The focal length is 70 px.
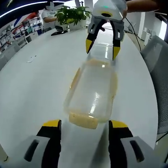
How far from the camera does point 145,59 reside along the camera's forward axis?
0.298 metres

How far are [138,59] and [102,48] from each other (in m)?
0.191

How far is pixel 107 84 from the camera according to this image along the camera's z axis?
198 millimetres

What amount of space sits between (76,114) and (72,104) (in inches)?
1.10

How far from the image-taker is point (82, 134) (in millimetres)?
129

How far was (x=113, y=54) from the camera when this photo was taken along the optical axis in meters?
0.194

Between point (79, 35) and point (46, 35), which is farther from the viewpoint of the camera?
point (46, 35)

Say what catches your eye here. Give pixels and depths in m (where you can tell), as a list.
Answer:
- white bench (27,91): 0.202 m
- clear container (92,94)

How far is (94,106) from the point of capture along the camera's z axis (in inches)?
6.45

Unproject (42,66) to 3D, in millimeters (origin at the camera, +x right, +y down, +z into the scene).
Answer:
(-177, -76, 273)

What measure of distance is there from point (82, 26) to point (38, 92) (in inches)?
30.30

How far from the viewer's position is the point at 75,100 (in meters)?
0.177

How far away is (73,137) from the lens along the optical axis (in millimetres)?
125

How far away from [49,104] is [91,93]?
11.3cm

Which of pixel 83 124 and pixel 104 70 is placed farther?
pixel 104 70

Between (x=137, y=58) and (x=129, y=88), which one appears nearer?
(x=129, y=88)

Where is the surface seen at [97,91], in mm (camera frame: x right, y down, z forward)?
(34, 18, 188)

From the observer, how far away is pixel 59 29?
66.2 cm
